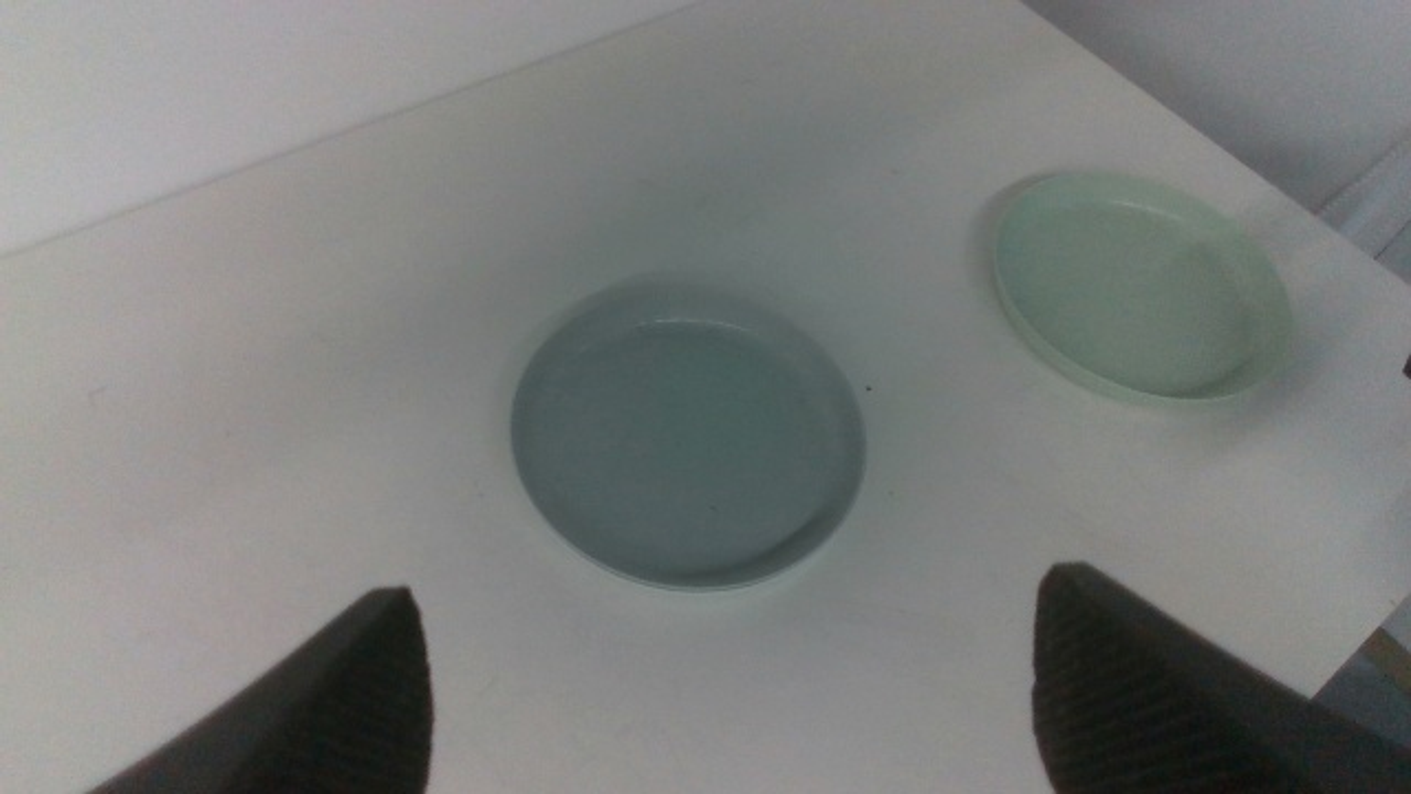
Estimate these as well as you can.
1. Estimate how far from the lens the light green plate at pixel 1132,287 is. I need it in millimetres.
642
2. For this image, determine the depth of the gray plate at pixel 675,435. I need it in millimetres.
550
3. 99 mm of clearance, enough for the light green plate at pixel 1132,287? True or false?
false
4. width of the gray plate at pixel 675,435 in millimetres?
192
